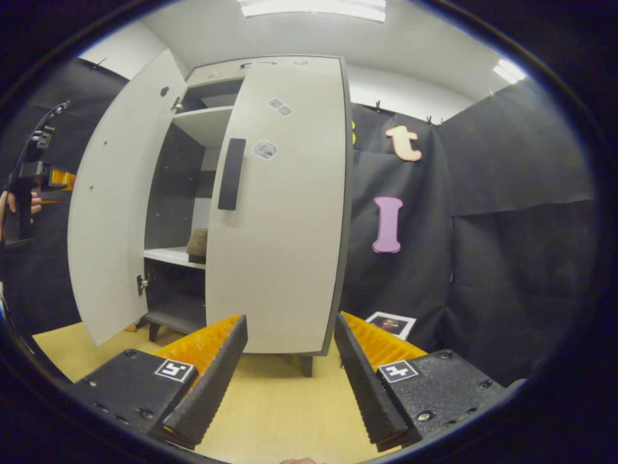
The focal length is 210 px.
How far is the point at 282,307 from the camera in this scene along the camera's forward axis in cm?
37.4

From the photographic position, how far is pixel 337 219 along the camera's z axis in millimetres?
399

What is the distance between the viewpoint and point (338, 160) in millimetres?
403

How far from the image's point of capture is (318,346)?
1.251 feet

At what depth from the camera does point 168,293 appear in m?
0.522

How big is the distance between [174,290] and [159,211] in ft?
1.006

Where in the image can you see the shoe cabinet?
(280,212)

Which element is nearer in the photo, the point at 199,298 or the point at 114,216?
the point at 114,216

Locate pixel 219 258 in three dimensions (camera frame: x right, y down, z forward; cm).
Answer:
(-16.4, 5.6, 35.3)

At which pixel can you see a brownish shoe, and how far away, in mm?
[197,243], 371 mm

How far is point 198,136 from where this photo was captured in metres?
0.576

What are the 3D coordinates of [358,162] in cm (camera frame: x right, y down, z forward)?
(25.6, -39.3, 96.6)

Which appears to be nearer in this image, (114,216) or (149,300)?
(114,216)

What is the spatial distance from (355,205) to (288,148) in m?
0.620

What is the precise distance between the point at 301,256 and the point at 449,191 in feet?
3.237

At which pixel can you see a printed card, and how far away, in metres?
(390, 323), 0.633 metres

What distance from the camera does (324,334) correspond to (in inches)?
15.27

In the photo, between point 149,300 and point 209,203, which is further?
point 209,203

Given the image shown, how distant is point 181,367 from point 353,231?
921mm

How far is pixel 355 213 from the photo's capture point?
943 millimetres
